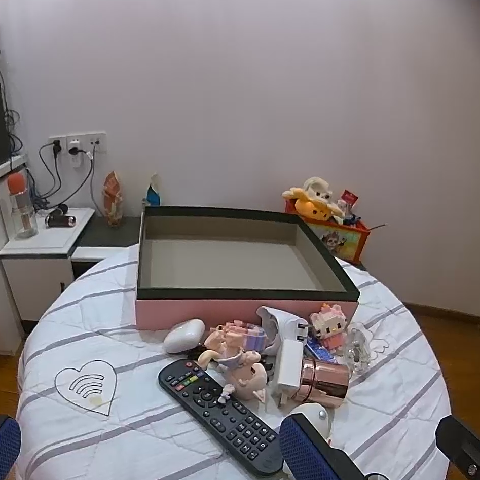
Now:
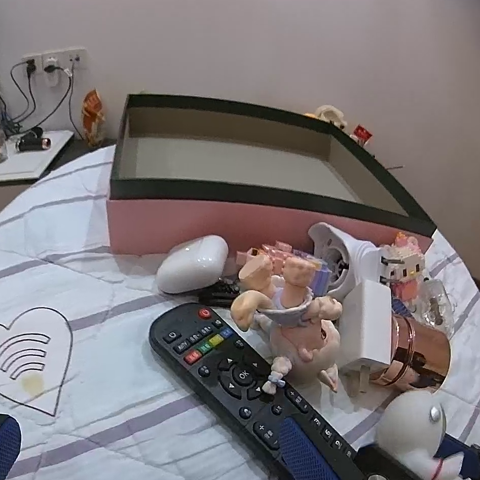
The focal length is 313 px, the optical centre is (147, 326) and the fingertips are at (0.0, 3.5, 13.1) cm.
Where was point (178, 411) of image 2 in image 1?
[173, 413]
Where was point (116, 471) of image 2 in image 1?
[140, 441]
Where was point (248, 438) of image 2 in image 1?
[208, 427]
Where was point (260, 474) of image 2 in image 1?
[217, 446]
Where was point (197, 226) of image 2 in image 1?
[187, 313]
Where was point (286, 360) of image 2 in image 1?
[231, 385]
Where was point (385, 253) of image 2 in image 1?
[307, 320]
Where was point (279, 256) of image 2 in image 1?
[232, 330]
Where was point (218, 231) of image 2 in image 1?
[200, 316]
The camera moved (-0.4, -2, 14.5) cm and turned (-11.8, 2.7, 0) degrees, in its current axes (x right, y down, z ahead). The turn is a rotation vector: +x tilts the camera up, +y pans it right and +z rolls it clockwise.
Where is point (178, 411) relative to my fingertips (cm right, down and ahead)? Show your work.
Same point in image 1: (173, 413)
Lens distortion: small
Corrected for the turn = (173, 413) rotated by (11.8, -2.7, 0) degrees = (158, 346)
Parallax in y = 346 − 411 = -65 px
Pixels from centre = 346 − 326 = 20 px
Depth = (focal length × move down − pixels from centre × move ahead) / parallax = (313 × (-2) − 20 × 14.5) / (-65) = (-626 − 290) / (-65) = -916 / (-65) = 14.1 cm
Right of the camera ≈ 1.4 cm
Down from the camera ≈ 4.0 cm
From the fingertips = (right, down, depth) − fingertips = (1.4, 4.0, 14.1) − (0.0, 3.5, 13.1) = (1.4, 0.5, 1.0) cm
Between the fingers? maybe
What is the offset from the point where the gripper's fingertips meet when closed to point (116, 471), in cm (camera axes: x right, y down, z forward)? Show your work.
Same point in image 1: (140, 441)
Lens distortion: large, but it has little effect on this depth
Corrected for the turn = (140, 441) rotated by (11.8, -2.7, 0) degrees = (126, 372)
Parallax in y = 372 − 471 = -99 px
Pixels from centre = 372 − 326 = 46 px
Depth = (focal length × move down − pixels from centre × move ahead) / parallax = (313 × (-2) − 46 × 14.5) / (-99) = (-626 − 667) / (-99) = -1293 / (-99) = 13.1 cm
Right of the camera ≈ -1.4 cm
Down from the camera ≈ 6.5 cm
From the fingertips = (right, down, depth) − fingertips = (-1.4, 6.5, 13.1) − (0.0, 3.5, 13.1) = (-1.4, 3.0, 0.0) cm
Between the fingers? no
